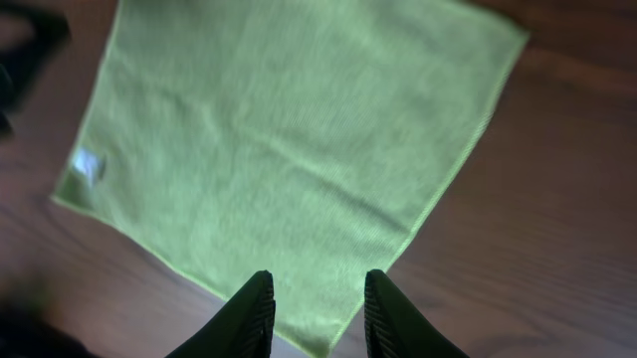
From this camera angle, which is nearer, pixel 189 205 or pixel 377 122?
pixel 377 122

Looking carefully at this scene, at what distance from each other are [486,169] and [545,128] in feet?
0.151

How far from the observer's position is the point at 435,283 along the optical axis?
0.842ft

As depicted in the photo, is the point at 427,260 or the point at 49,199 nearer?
the point at 427,260

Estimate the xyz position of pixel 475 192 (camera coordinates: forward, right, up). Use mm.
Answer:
(236, 117, -11)

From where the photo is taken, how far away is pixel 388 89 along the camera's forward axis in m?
0.234

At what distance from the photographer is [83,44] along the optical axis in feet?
0.919

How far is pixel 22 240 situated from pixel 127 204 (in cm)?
14.8

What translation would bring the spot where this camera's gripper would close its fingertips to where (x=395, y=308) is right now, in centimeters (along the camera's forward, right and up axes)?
(-2.6, 1.7, 0.7)

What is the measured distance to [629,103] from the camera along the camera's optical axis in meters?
0.206

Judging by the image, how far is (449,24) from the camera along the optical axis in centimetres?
21.8

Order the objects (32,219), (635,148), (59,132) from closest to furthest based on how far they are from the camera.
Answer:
(635,148) < (59,132) < (32,219)

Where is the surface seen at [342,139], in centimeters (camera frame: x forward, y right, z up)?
(24.8, 2.1, 2.9)

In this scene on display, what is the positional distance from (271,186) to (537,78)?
20.7 centimetres

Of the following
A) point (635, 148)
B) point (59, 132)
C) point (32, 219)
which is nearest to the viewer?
point (635, 148)

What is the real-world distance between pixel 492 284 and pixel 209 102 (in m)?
0.267

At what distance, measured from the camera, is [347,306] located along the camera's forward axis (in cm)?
27.7

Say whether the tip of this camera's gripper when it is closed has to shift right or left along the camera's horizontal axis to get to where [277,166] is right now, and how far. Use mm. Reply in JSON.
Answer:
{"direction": "left", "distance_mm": 31}

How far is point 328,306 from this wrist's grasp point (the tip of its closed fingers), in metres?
0.202

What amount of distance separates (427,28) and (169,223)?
268 millimetres

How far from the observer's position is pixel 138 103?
0.279m

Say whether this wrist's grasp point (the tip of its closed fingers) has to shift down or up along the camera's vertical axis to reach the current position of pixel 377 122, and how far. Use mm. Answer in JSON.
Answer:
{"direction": "up", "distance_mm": 76}

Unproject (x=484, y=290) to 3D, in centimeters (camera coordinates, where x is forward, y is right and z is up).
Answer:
(25.0, 13.1, -8.8)

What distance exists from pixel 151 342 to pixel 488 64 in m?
0.399

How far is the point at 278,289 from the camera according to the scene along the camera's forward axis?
0.943 ft

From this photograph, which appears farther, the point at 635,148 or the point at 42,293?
the point at 42,293

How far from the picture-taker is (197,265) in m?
0.300
